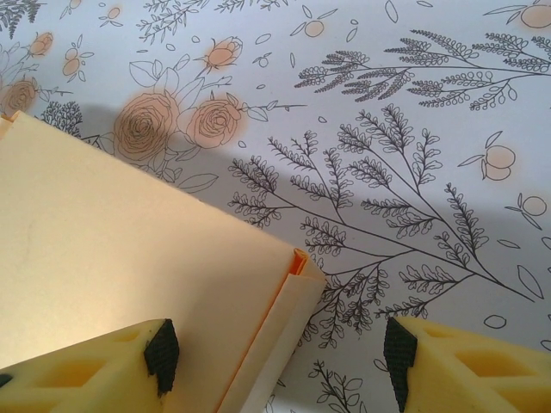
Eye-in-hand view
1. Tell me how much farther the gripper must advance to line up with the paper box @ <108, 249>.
0.026m.
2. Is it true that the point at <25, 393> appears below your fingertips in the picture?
Yep.
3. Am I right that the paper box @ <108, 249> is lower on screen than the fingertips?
Nope.
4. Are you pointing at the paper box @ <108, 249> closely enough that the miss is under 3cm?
Nope.
